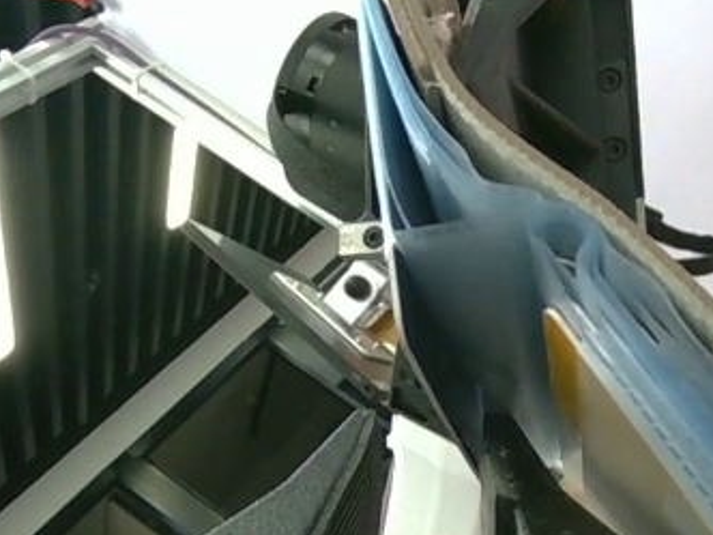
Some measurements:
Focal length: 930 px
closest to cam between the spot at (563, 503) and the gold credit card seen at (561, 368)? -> The spot at (563, 503)
